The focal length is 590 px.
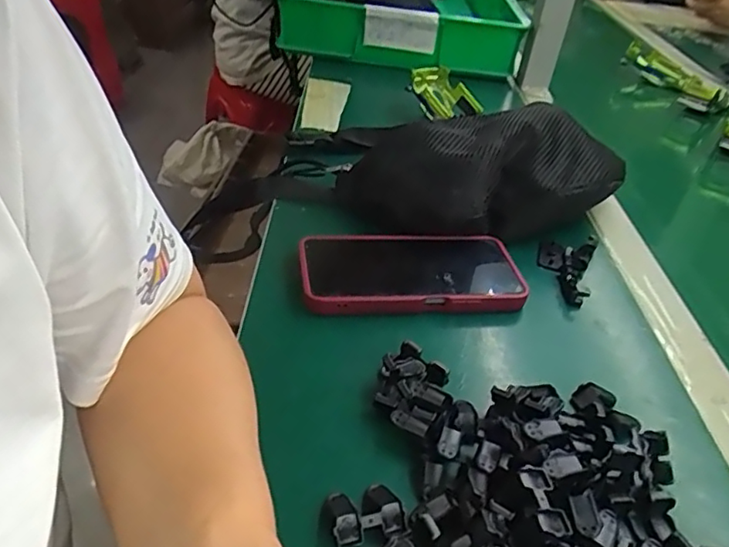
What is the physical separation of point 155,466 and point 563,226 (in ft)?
1.284

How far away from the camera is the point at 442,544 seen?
11.18 inches

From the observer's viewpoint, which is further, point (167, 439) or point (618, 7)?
point (618, 7)

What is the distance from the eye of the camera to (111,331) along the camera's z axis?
274mm

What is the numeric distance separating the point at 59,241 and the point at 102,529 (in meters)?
0.245

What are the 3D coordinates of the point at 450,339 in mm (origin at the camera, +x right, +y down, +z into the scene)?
(61, 47, 422)

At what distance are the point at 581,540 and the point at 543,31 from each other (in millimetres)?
721

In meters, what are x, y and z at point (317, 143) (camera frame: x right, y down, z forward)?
(-0.050, -0.136, 0.622)

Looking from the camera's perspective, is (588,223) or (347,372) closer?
(347,372)

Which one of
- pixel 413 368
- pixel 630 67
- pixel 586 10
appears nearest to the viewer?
pixel 413 368

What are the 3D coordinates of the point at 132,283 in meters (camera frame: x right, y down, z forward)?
(-0.102, 0.005, 0.262)

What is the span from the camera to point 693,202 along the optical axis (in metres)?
0.791

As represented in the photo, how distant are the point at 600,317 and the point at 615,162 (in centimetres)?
17.5

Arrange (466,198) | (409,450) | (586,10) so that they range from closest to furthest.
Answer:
(409,450)
(466,198)
(586,10)

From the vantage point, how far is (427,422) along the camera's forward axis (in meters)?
0.333

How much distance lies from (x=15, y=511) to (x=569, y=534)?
23.2cm

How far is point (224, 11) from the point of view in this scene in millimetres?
1361

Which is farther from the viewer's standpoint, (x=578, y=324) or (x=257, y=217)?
(x=257, y=217)

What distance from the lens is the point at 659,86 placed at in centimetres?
91.2

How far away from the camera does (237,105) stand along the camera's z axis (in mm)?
1547

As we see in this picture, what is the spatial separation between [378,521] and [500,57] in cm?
71.4

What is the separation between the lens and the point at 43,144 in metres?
0.209

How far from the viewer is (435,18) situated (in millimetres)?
789
